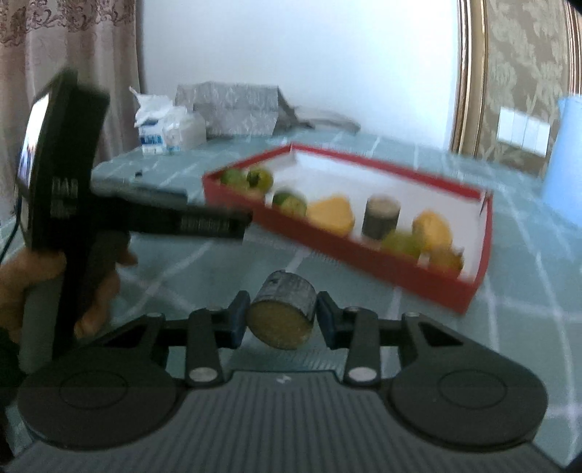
Question: So how far away from us is the spot at pixel 422,47 in this picture? Report lengths in inches. A rough figure will do.
Answer: 22 inches

Question: Determine whether the spot at pixel 363,88 is located at a distance greater than 10 inches from the camera.
Answer: Yes

Question: Please estimate how far the spot at pixel 238,278 lies from the tray at pixel 363,250. Report lengths in inches. A rough figure will do.
Answer: 4 inches

